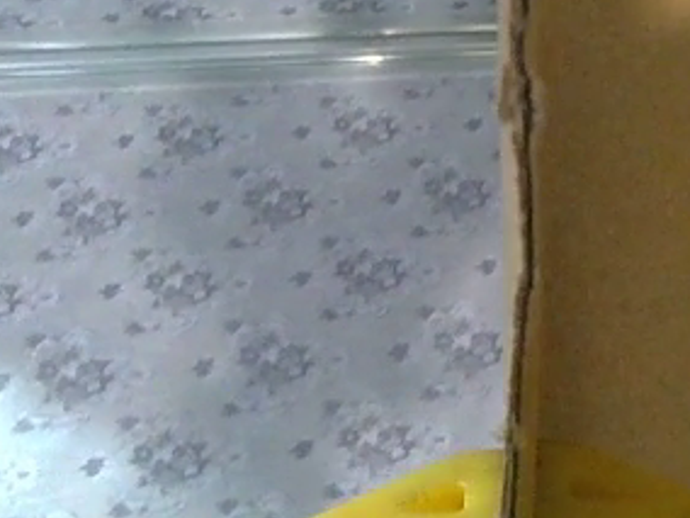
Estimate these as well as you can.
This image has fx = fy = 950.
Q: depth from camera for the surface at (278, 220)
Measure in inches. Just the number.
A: 27.6
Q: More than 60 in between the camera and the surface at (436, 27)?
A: no
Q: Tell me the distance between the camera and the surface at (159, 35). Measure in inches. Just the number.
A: 29.1
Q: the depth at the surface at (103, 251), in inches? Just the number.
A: 27.6
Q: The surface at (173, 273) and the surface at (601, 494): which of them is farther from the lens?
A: surface at (173, 273)
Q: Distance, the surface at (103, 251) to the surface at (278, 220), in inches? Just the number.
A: 4.8
